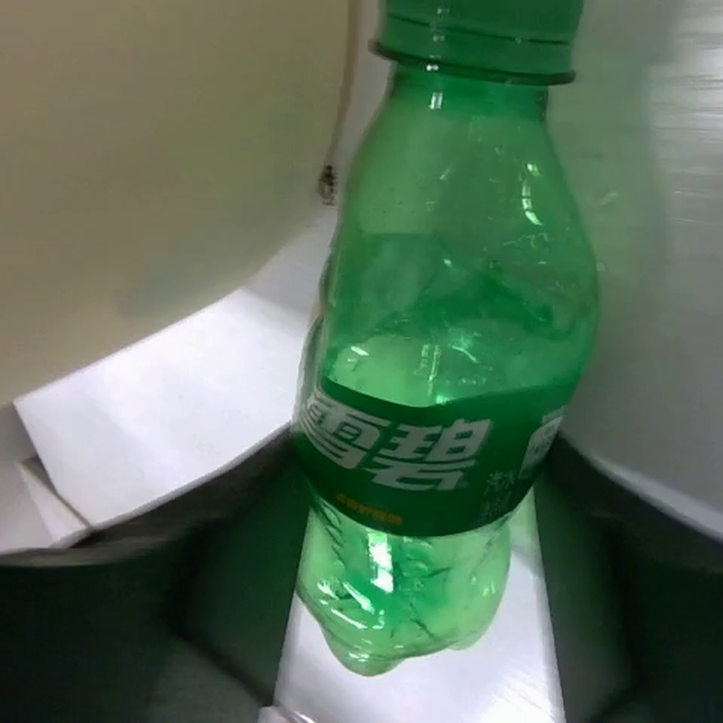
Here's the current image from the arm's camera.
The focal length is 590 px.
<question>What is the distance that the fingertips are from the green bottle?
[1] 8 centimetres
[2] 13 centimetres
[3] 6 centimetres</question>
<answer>[3] 6 centimetres</answer>
